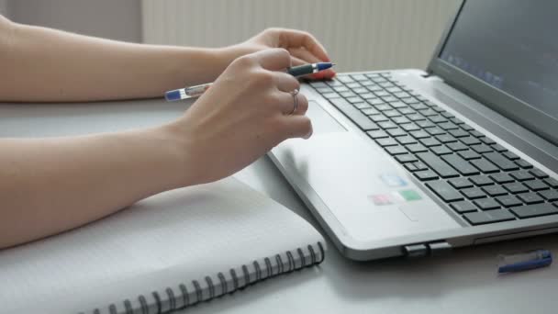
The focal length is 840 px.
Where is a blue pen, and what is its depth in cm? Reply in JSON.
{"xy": [206, 86], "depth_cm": 66.0}
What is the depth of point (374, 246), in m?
0.499
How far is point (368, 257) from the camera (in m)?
0.499
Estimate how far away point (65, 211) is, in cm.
49.7
